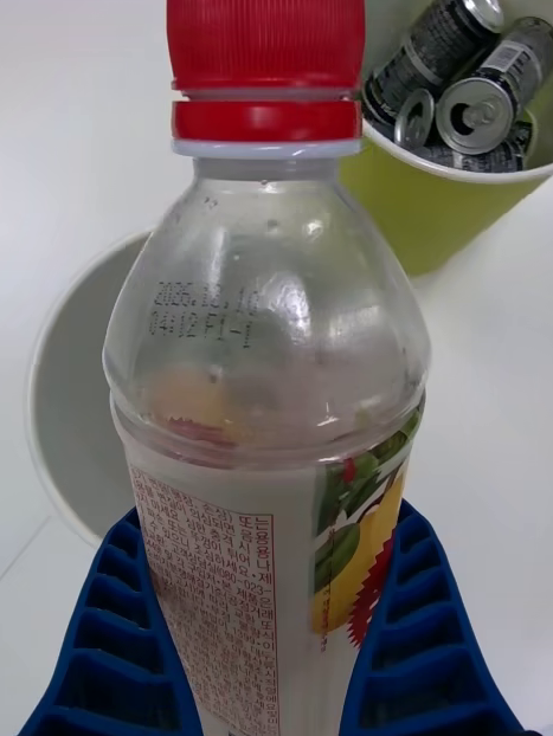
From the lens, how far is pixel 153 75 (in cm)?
54.1

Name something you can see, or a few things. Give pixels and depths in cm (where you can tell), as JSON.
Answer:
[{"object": "gray bin", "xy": [65, 400], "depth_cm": 28.1}, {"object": "bottle", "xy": [271, 437]}]

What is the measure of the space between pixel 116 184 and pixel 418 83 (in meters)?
0.330

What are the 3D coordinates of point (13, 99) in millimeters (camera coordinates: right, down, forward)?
(-309, -316, 541)

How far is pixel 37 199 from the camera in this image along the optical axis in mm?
520

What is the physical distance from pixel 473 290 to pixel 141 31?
0.494m

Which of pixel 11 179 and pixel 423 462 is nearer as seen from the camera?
pixel 423 462

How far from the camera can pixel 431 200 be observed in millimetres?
315

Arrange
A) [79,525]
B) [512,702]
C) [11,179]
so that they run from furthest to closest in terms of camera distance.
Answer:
[11,179] > [512,702] > [79,525]

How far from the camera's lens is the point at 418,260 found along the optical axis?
445 mm

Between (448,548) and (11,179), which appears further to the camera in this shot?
(11,179)

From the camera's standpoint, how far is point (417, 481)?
464 mm

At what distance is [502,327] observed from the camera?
489 mm

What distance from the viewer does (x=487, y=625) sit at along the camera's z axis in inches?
17.36

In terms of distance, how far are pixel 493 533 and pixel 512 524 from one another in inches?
0.82

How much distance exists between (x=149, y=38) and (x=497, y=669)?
2.543 feet

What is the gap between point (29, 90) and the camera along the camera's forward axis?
21.37 inches

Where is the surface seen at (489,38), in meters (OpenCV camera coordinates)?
(0.159, -0.246, 0.343)
